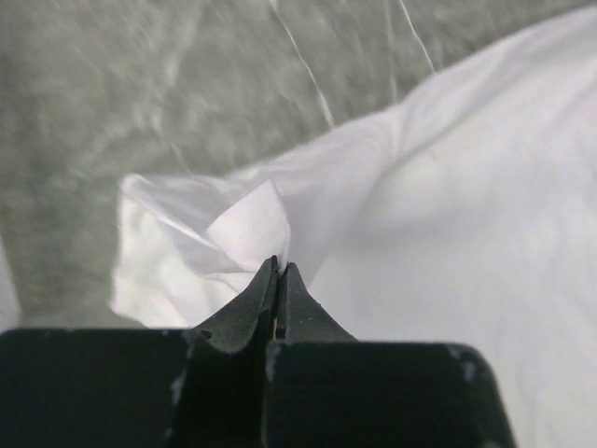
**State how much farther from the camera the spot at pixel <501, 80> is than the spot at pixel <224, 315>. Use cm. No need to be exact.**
Approximately 22 cm.

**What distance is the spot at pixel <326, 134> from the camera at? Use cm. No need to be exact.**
Approximately 31 cm.

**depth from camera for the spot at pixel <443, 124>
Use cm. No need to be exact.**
Approximately 31 cm.

